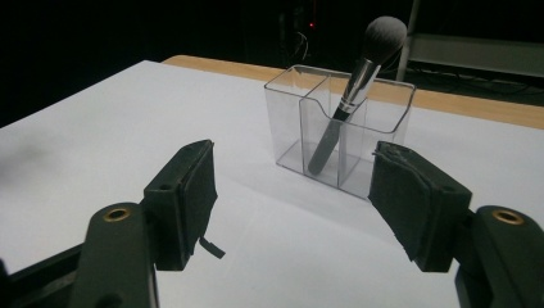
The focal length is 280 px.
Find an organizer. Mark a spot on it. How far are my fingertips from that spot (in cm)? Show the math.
Where the fingertips would meet: at (293, 170), depth ≈ 11.2 cm
Organizer: at (289, 99), depth ≈ 26.0 cm
Forward = object depth - fingertip depth = 26.0 - 11.2 = 14.8 cm
Right of the fingertips ≈ 0.8 cm
Down from the fingertips ≈ -5.7 cm
Total distance = √(forward² + right² + down²) = √(14.8² + 0.8² + (-5.7)²) = 15.9 cm
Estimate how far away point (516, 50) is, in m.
1.29
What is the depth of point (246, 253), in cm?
24.8
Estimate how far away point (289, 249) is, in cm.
24.6
